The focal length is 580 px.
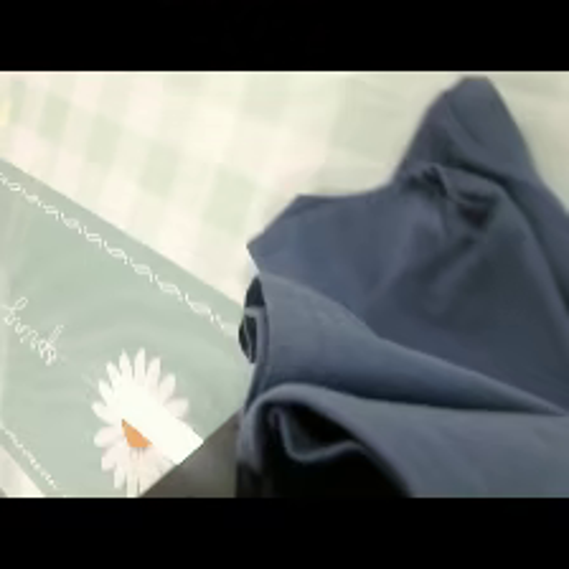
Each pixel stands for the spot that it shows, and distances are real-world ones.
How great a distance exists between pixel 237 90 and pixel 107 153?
0.151 metres

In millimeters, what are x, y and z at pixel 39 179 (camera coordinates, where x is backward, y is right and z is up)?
(-583, -208, 137)

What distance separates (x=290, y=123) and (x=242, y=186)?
0.055m

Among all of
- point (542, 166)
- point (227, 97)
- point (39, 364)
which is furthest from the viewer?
point (39, 364)

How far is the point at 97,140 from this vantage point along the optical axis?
521 mm

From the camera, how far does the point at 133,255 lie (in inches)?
19.40

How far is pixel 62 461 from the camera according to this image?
0.558 meters

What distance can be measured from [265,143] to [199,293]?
121mm

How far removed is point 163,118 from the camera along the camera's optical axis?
46.5 cm

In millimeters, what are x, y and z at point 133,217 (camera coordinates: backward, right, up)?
(-491, -96, 84)

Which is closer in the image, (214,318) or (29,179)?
(214,318)

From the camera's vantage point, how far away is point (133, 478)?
0.492m

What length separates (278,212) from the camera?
0.393 metres

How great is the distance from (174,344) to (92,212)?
0.516 ft

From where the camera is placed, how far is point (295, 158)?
15.12 inches

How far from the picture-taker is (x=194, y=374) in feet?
1.464

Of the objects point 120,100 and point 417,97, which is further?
point 120,100

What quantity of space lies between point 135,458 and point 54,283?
19.6 centimetres

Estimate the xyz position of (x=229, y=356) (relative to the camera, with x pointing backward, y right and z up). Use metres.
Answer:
(-0.425, -0.013, -0.030)

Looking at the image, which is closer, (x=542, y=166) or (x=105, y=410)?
(x=542, y=166)

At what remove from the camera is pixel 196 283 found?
446 mm

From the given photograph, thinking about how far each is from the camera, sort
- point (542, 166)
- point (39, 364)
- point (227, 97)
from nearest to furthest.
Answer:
1. point (542, 166)
2. point (227, 97)
3. point (39, 364)

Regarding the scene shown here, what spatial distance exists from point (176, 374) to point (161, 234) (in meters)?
0.113
